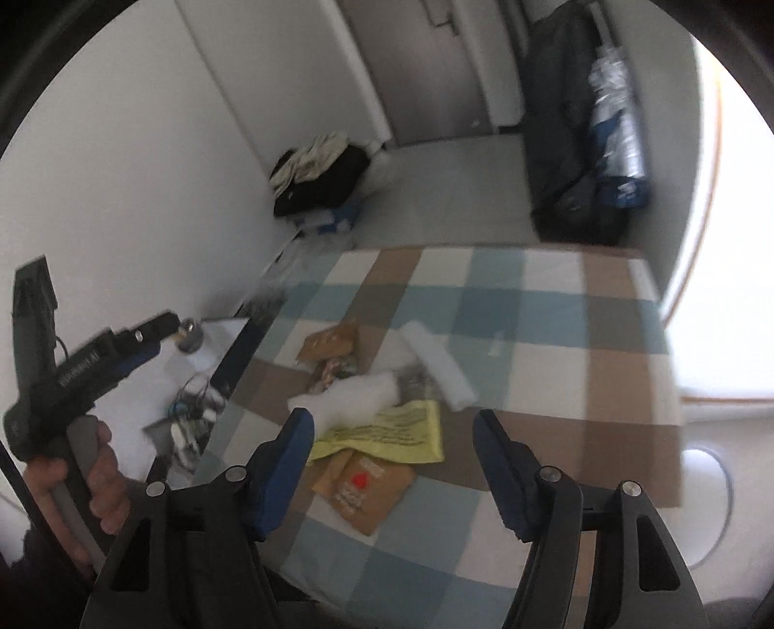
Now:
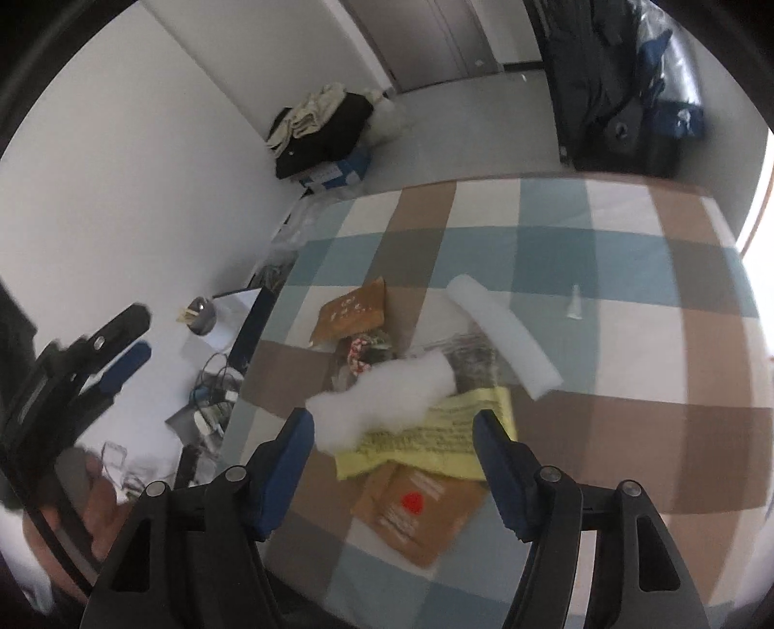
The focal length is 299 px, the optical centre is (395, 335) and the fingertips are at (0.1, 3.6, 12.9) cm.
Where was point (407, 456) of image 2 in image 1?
[359, 444]
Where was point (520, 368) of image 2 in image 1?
[445, 389]
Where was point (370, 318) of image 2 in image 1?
[342, 347]
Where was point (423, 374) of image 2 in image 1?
[377, 388]
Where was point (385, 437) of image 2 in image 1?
[344, 431]
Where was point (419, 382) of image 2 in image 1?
[374, 393]
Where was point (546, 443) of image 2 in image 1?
[460, 443]
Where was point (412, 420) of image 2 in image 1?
[366, 421]
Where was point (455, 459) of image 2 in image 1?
[394, 448]
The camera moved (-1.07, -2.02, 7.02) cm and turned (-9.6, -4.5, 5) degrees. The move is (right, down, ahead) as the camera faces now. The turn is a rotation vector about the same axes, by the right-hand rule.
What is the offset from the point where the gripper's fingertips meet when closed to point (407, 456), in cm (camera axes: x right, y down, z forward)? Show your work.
Match in image 1: (359, 444)
Lens distortion: small
Without the rotation = (359, 444) rotated by (9.6, 4.5, -5) degrees = (391, 391)
Disparity in y = 391 - 456 = -65 px
Pixels from centre = 391 - 335 = 56 px
Depth = (focal length * move down - pixels from centre * move ahead) / disparity = (299 * (-2.02) - 56 * 7.02) / (-65) = (-603.98 - 393.12) / (-65) = -997.1 / (-65) = 15.3 cm
Right of the camera ~ 0.7 cm
Down from the camera ~ 6.6 cm
Offset = (right, down, depth) - fingertips = (0.7, 6.6, 15.3) - (0.1, 3.6, 12.9) = (0.6, 3.0, 2.4) cm
Between the fingers? no
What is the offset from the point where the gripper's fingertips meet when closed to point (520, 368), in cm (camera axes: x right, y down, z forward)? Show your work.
Match in image 1: (445, 389)
Lens distortion: too large to triangulate
Depth by eye ~ 16.4 cm
Right of the camera ~ 7.4 cm
Down from the camera ~ 2.0 cm
Offset = (right, down, depth) - fingertips = (7.4, 2.0, 16.4) - (0.1, 3.6, 12.9) = (7.3, -1.6, 3.5) cm
Between the fingers? no
